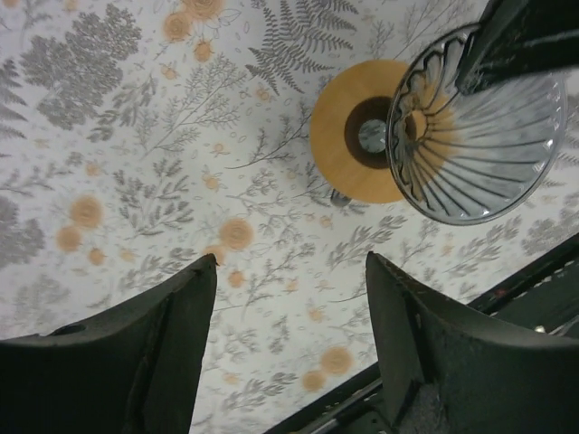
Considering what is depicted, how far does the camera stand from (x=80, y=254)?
0.429 meters

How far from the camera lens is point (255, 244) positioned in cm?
42.4

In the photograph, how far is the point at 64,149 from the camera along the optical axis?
0.411 m

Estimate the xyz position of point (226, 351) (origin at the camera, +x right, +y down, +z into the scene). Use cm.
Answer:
(-8.6, 16.7, 44.3)

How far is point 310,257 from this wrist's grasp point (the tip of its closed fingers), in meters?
0.278

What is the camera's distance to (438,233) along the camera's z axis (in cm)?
41.8

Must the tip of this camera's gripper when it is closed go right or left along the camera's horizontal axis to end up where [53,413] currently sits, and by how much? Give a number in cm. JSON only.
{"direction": "left", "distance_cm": 3.5}

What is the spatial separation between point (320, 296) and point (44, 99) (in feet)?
1.297

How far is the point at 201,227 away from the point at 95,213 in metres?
0.129

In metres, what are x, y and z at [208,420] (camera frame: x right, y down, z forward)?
(-0.112, 0.264, 0.458)

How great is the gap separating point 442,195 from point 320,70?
0.240m

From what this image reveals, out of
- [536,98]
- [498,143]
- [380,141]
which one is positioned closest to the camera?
[536,98]

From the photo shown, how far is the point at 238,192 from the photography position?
41.5 centimetres

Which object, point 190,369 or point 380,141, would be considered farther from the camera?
point 380,141

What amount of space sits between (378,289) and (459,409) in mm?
61

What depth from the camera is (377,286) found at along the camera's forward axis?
0.128 meters

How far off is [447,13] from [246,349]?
45.4cm

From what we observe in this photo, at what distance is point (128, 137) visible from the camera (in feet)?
1.340

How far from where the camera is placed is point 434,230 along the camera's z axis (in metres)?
0.418

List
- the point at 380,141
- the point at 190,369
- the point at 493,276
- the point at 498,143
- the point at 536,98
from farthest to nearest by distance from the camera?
the point at 493,276 → the point at 380,141 → the point at 498,143 → the point at 536,98 → the point at 190,369

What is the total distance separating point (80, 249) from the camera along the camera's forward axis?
0.428 meters

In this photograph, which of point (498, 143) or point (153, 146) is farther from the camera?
point (153, 146)

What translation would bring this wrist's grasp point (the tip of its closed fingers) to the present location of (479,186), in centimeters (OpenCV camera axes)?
(12.0, -4.0, 7.5)

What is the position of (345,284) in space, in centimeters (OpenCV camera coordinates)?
(6.1, 8.0, 42.9)

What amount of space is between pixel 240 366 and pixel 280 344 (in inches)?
2.34

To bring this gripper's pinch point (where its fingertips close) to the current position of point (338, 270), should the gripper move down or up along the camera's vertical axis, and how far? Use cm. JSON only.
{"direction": "down", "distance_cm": 4.4}
